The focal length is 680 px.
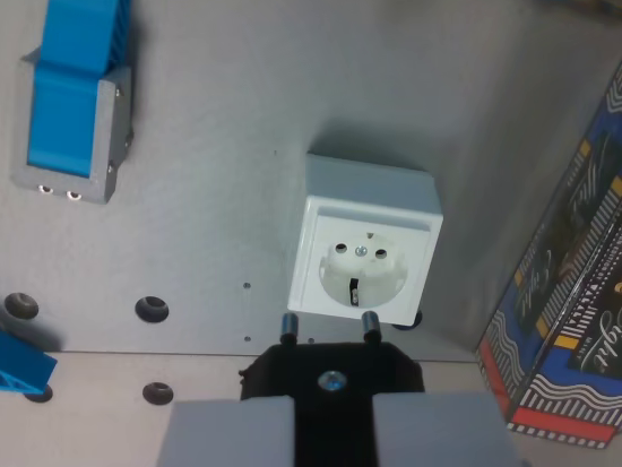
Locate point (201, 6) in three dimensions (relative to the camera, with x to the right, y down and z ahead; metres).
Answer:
(-0.047, -0.099, 0.297)

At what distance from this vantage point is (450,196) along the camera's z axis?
0.341 meters

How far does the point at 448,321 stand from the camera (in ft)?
1.243

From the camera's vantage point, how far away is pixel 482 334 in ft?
1.255

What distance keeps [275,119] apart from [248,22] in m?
0.046

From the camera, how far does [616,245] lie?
290mm

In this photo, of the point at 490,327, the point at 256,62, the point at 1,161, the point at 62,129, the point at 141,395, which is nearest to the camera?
the point at 62,129

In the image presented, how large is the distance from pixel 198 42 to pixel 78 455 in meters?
0.273

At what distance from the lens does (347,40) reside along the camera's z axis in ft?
0.998

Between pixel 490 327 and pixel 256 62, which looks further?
pixel 490 327

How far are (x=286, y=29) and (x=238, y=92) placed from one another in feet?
0.120

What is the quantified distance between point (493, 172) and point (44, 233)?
229 mm

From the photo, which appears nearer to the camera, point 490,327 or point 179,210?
point 179,210

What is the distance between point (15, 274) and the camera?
364 mm

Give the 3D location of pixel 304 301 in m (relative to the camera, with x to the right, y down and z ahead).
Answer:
(-0.003, 0.031, 0.314)

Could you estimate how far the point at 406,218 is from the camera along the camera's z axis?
29.7 centimetres

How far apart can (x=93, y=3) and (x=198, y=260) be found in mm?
139

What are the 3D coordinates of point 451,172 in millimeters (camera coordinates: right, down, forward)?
(69, -30, 335)

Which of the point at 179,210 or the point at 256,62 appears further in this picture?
the point at 179,210

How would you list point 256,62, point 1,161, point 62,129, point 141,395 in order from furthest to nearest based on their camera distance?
1. point 141,395
2. point 1,161
3. point 256,62
4. point 62,129

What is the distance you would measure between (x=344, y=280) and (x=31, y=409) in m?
0.218

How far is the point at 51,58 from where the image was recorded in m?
0.276

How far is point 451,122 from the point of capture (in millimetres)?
323
